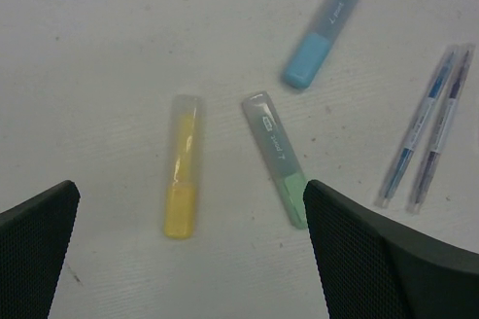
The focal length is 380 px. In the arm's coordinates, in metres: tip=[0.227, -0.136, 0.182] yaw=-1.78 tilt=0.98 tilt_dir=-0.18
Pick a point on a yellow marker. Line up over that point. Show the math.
Yellow marker: at (180, 210)
Going straight down, the gripper lands at: (203, 203)
Gap right in the image ≈ -0.018 m
Gap up in the image ≈ -0.006 m
Image right, in the arm's axes = (cos(yaw), sin(yaw)) = (cos(-1.78), sin(-1.78)) = (-0.208, -0.978)
Image up, in the arm's axes = (-sin(yaw), cos(yaw)) = (0.978, -0.208)
Move = gap right × image right + gap up × image up = -0.018 × (-0.208, -0.978) + (-0.006) × (0.978, -0.208) = (-0.002, 0.019) m
New position = tip + move = (0.227, -0.136) + (-0.002, 0.019) = (0.225, -0.117) m
Distance to move = √((-0.002)² + 0.019²) = 0.019 m
Lined up to begin with (within 0.02 m)? 0.019 < 0.02, so yes
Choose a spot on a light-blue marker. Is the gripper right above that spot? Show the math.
Light-blue marker: at (325, 28)
Going straight down, the gripper lands at: (203, 203)
Gap right in the image ≈ 0.101 m
Gap up in the image ≈ 0.143 m
Image right, in the arm's axes = (cos(yaw), sin(yaw)) = (cos(-1.78), sin(-1.78)) = (-0.208, -0.978)
Image up, in the arm's axes = (-sin(yaw), cos(yaw)) = (0.978, -0.208)
Move = gap right × image right + gap up × image up = 0.101 × (-0.208, -0.978) + 0.143 × (0.978, -0.208) = (0.119, -0.129) m
New position = tip + move = (0.227, -0.136) + (0.119, -0.129) = (0.346, -0.265) m
Distance to move = √(0.119² + (-0.129)²) = 0.176 m
Lined up (within 0.02 m)? 0.176 ≥ 0.02, so no
